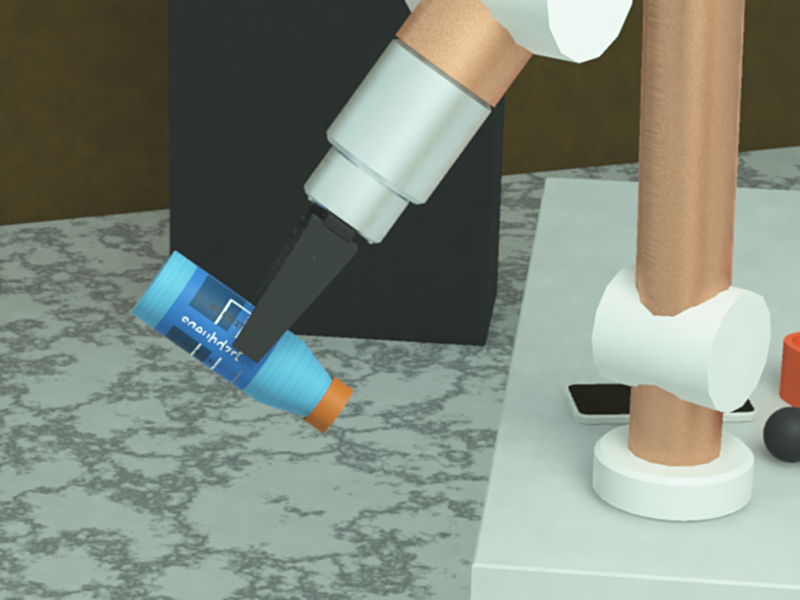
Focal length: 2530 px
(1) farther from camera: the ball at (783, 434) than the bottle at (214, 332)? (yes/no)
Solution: yes
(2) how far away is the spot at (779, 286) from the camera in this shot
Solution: 231 centimetres
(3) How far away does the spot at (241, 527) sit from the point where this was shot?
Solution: 380 centimetres
